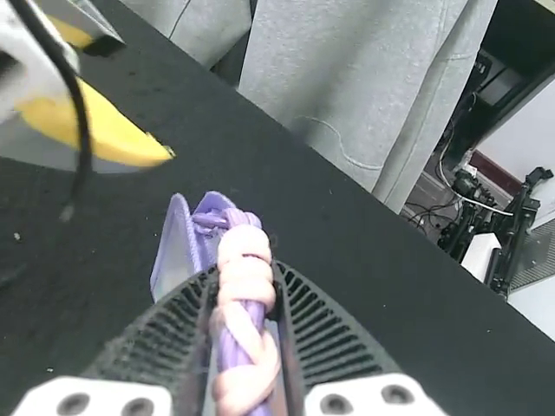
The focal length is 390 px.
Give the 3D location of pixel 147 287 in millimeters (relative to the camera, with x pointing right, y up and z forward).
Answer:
(-116, -77, 366)

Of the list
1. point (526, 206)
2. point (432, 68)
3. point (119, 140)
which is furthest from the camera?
point (526, 206)

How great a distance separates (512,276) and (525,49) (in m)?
0.847

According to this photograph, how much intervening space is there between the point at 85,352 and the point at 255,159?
271mm

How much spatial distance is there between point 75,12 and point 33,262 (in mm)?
261

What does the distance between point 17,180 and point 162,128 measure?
15.9 cm

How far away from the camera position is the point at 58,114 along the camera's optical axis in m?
0.131

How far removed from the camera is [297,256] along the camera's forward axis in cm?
42.3

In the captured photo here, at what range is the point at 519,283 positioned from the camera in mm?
1550

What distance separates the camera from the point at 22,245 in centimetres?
35.6

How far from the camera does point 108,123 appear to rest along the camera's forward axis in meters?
0.144

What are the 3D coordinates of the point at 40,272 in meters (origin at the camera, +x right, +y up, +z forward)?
(-0.205, -0.060, 0.349)

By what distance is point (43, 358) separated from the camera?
316 mm

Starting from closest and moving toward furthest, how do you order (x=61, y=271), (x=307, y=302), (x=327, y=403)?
(x=327, y=403) → (x=307, y=302) → (x=61, y=271)

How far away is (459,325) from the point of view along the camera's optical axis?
1.409ft

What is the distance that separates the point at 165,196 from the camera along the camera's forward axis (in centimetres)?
42.0

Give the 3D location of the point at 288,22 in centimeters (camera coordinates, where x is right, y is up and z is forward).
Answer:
(2.6, 30.2, 65.7)

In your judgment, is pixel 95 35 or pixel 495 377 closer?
pixel 95 35

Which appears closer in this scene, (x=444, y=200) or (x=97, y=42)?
(x=97, y=42)

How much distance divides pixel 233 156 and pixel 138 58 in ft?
0.652

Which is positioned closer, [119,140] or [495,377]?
[119,140]

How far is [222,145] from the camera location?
47.8cm

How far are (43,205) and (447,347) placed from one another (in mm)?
431
